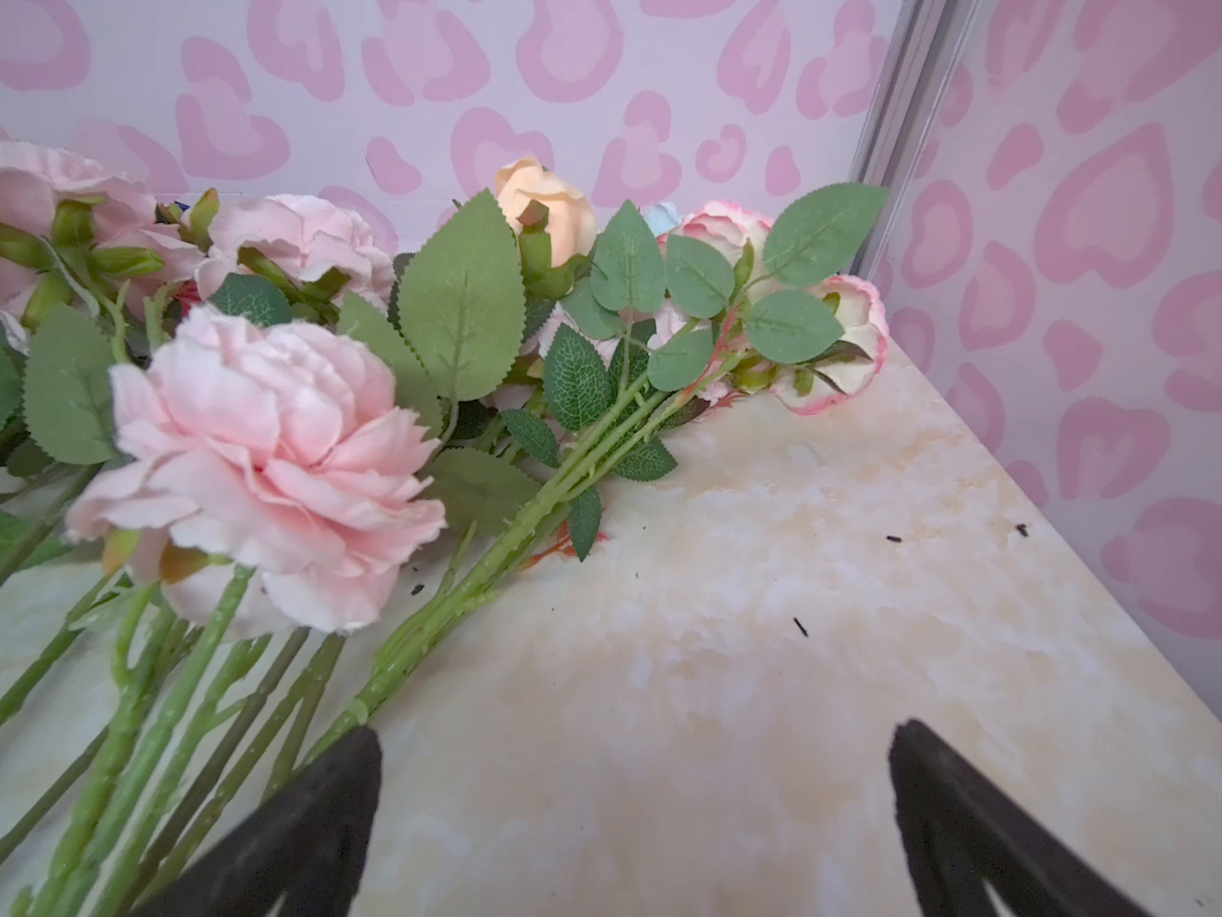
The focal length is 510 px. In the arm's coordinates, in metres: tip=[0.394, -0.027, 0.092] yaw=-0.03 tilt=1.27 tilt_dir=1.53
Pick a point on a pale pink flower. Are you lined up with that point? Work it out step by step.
Pale pink flower: pixel (277, 453)
Spot straight below the gripper: (614, 859)
Gap right in the image ≈ -0.071 m
Gap up in the image ≈ 0.043 m
Image right, in the arm's axes = (cos(yaw), sin(yaw)) = (cos(-0.03), sin(-0.03)) = (1.000, -0.030)
Image up, in the arm's axes = (-sin(yaw), cos(yaw)) = (0.030, 1.000)
Move = gap right × image right + gap up × image up = -0.071 × (1.000, -0.030) + 0.043 × (0.030, 1.000) = (-0.070, 0.045) m
New position = tip + move = (0.394, -0.027) + (-0.070, 0.045) = (0.324, 0.018) m
Length of the move = √((-0.070)² + 0.045²) = 0.083 m
Lined up (within 0.02 m)? 0.083 ≥ 0.02, so no
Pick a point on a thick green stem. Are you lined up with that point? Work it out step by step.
Thick green stem: pixel (53, 654)
Spot straight below the gripper: (614, 859)
Gap right in the image ≈ -0.193 m
Gap up in the image ≈ 0.050 m
Image right, in the arm's axes = (cos(yaw), sin(yaw)) = (cos(-0.03), sin(-0.03)) = (1.000, -0.030)
Image up, in the arm's axes = (-sin(yaw), cos(yaw)) = (0.030, 1.000)
Move = gap right × image right + gap up × image up = -0.193 × (1.000, -0.030) + 0.050 × (0.030, 1.000) = (-0.192, 0.056) m
New position = tip + move = (0.394, -0.027) + (-0.192, 0.056) = (0.202, 0.029) m
Length of the move = √((-0.192)² + 0.056²) = 0.200 m
Lined up (within 0.02 m)? 0.200 ≥ 0.02, so no
